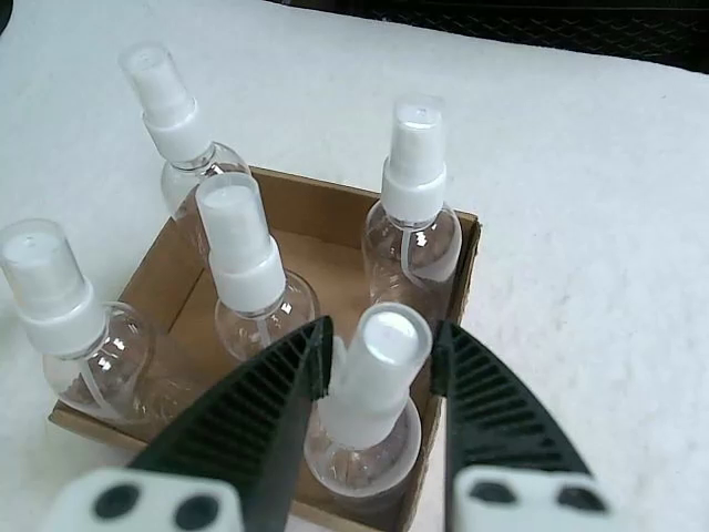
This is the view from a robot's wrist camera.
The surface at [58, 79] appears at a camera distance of 39.5 cm.
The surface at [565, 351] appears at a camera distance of 27.1 cm.
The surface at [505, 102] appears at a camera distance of 37.0 cm.
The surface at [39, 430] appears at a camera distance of 25.4 cm.
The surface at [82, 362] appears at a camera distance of 17.7 cm.
